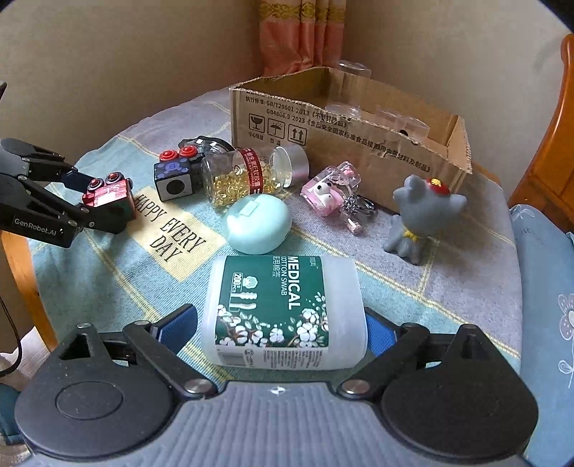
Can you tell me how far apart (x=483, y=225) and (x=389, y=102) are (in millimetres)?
253

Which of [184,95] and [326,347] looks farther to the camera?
[184,95]

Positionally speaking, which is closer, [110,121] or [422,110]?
[422,110]

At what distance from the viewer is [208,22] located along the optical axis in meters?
0.496

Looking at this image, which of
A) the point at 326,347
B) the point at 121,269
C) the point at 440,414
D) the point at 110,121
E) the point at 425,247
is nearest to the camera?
the point at 440,414

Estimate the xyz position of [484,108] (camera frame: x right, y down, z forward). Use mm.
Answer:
(675, -449, 586)

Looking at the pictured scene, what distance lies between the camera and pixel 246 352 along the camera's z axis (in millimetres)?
109

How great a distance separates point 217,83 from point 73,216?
26.59 inches

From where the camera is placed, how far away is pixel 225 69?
64.4 cm

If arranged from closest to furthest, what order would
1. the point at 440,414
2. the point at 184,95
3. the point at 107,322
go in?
1. the point at 440,414
2. the point at 107,322
3. the point at 184,95

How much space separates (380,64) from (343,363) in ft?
3.247

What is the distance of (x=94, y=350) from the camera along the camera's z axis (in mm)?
63

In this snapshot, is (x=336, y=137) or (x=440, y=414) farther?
(x=336, y=137)

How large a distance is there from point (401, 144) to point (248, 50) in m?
0.712

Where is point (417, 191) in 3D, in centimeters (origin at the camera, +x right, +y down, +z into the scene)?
(10.1, -4.0, 17.2)

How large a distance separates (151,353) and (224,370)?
0.261 ft

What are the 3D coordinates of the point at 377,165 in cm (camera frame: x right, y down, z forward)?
(9.0, -7.2, 21.9)

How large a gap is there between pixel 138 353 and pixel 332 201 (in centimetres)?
18.6

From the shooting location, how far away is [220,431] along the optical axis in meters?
0.042

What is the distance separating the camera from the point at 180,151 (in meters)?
0.250

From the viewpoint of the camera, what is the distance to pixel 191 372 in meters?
0.062

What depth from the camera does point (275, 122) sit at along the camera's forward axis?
0.811 feet

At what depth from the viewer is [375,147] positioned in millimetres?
210
